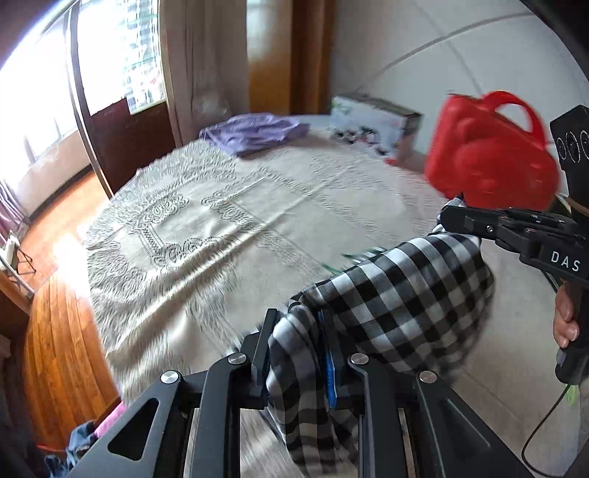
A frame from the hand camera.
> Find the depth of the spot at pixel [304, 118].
0.739 meters
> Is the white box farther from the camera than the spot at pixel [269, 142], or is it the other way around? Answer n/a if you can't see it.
the spot at pixel [269, 142]
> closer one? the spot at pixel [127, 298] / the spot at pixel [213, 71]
the spot at pixel [127, 298]
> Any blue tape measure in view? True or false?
false
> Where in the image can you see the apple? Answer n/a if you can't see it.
n/a
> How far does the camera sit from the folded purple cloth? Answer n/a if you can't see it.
0.591 meters
